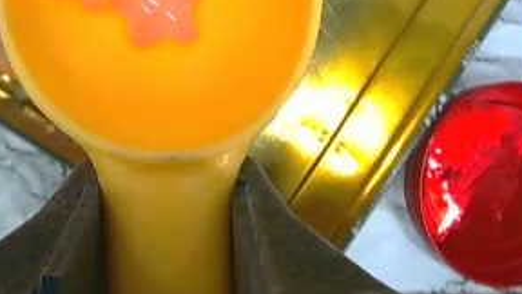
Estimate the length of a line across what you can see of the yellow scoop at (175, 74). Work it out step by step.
Real size ≈ 5.0 cm
Edge pixels: (19, 77), (302, 72)
Size in the image = √((302 − 19)² + (77 − 72)²) = 283 px
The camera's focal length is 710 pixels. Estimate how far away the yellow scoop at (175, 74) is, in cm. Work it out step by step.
Distance from the camera = focal length × real size ÷ size in the image = 710 × 5.0 ÷ 283 = 12.5 cm
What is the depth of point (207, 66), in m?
0.130
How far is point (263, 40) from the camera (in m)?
0.130
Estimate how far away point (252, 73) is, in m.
0.127
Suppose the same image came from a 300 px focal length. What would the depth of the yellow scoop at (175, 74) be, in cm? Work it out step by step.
Distance from the camera = focal length × real size ÷ size in the image = 300 × 5.0 ÷ 283 = 5.3 cm
